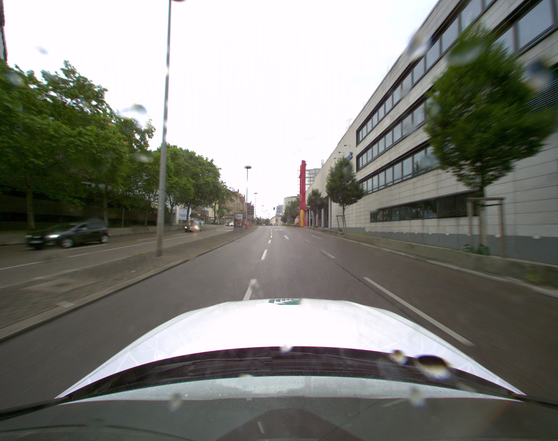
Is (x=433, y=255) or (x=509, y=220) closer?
(x=433, y=255)

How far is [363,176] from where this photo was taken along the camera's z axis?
87.7 ft

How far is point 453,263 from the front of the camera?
6827mm

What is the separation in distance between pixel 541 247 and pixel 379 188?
49.8ft

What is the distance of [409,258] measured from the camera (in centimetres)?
835

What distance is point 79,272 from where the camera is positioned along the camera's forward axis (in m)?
5.48

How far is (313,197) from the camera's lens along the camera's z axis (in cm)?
3713

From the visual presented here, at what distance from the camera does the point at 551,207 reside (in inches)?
326

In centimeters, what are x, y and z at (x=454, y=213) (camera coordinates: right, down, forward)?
(1039, -34, 1262)

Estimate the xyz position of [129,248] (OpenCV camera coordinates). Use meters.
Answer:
(-8.53, 1.60, 11.59)

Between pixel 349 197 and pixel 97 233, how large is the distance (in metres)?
20.4

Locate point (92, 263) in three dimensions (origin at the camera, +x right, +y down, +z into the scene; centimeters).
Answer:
(-669, 153, 732)

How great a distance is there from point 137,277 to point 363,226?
83.1 feet

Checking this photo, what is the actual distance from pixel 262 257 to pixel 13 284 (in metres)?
6.63

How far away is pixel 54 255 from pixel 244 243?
922cm

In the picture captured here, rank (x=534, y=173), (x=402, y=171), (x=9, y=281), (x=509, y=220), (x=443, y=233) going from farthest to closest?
(x=402, y=171) → (x=443, y=233) → (x=509, y=220) → (x=534, y=173) → (x=9, y=281)

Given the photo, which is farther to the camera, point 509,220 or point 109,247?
point 109,247

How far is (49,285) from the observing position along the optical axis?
446 cm

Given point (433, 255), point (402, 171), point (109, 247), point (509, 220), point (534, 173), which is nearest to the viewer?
point (433, 255)

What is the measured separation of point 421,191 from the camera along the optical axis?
15.8 meters

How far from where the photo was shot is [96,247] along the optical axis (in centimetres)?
1209

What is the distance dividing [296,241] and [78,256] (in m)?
11.8

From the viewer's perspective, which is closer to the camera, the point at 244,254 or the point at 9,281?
the point at 9,281
